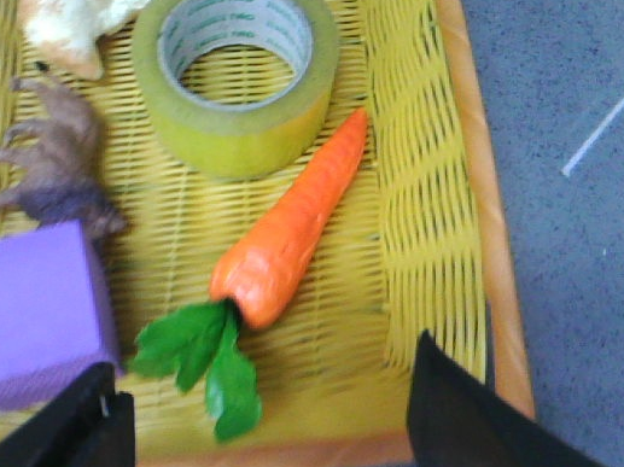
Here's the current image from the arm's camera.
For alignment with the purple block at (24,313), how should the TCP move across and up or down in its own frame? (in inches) Left by 3.9 inches; down by 1.8 inches
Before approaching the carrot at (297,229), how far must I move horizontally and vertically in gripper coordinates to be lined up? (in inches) Right by 0.6 inches; down by 1.1 inches
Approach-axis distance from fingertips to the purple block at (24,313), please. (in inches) Around 4.8 inches
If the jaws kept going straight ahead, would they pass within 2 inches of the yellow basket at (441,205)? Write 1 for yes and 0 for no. 0
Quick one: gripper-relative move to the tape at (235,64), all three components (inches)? Left by 0.7 inches; up by 1.6 inches; forward by 11.6 inches
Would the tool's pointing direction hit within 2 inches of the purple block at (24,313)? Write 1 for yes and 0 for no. 0
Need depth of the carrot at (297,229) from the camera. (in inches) Around 11.5 inches
